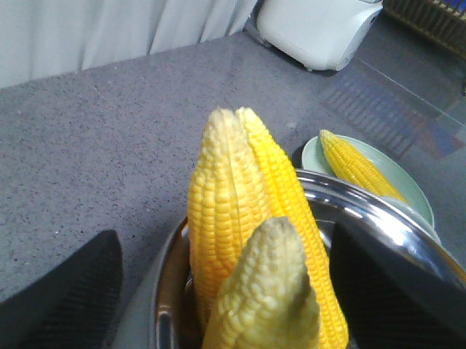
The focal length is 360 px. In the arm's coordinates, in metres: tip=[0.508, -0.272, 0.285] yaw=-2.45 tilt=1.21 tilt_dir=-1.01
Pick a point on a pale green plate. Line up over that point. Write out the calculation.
Pale green plate: at (313, 156)
Spot straight below the gripper: (168, 332)
Offset right in the image: about 0.219 m
Offset up in the image: about 0.325 m
Image right, in the arm's axes = (cos(yaw), sin(yaw)) = (cos(-2.45), sin(-2.45)) = (-0.770, -0.638)
Image up, in the arm's axes = (-sin(yaw), cos(yaw)) = (0.638, -0.770)
Move = offset right * image right + offset up * image up = 0.219 * (-0.770, -0.638) + 0.325 * (0.638, -0.770) = (0.039, -0.390) m
Goal = tip + move = (0.508, -0.272) + (0.039, -0.390) = (0.547, -0.662) m
Length of the move = sqrt(0.039^2 + (-0.390)^2) = 0.392 m
Lined up to begin with (within 0.02 m)? 0.392 >= 0.02, so no
